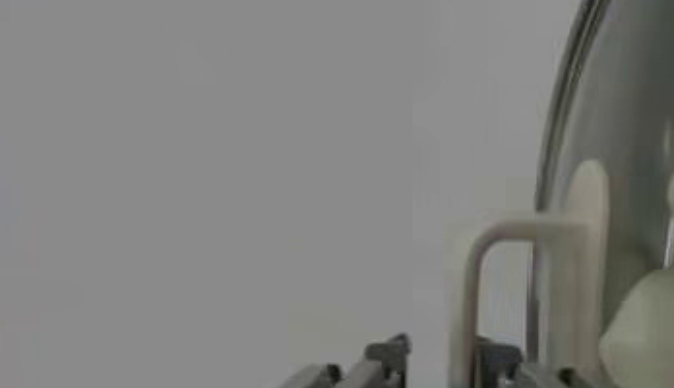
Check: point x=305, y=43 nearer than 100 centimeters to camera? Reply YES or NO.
YES
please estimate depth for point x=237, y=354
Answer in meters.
0.511 meters
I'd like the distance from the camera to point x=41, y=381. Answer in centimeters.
52.5 centimeters
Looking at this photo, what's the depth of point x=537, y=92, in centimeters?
49.3 centimeters
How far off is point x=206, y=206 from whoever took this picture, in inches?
20.3 inches
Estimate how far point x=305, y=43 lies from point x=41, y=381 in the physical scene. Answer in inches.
13.1 inches
